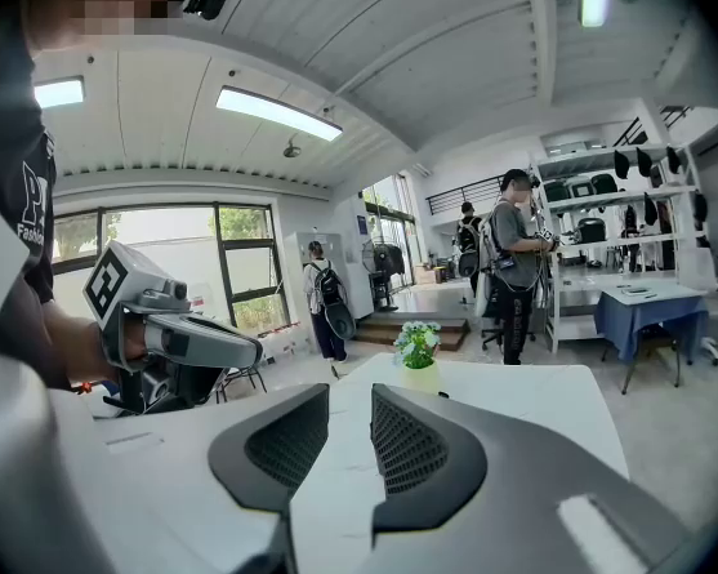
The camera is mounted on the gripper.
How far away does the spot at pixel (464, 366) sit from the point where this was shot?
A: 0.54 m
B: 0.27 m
A: 0.54 m
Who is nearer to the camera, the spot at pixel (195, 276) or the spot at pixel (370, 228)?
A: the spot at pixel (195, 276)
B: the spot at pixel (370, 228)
A: the spot at pixel (195, 276)
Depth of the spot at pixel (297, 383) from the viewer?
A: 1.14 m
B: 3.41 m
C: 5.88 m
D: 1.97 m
D: 1.97 m
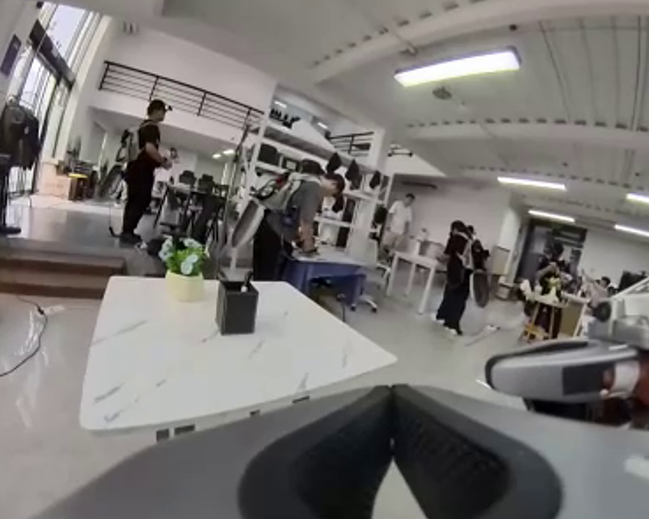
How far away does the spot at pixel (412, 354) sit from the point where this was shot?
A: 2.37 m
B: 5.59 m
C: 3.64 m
A: 2.37 m
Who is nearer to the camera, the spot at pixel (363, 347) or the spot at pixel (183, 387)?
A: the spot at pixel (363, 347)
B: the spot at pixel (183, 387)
B: the spot at pixel (183, 387)
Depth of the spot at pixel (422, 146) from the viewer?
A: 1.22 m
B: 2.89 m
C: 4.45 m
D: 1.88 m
C: 4.45 m
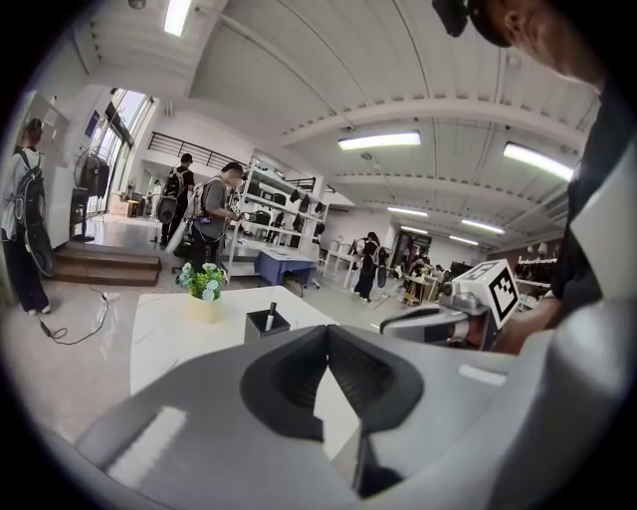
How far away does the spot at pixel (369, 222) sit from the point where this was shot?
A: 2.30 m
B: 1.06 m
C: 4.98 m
C: 4.98 m
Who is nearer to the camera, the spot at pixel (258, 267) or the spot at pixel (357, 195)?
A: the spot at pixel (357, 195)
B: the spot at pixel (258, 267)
B: the spot at pixel (258, 267)
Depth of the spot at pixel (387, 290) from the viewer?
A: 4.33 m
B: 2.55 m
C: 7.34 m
A: 4.33 m
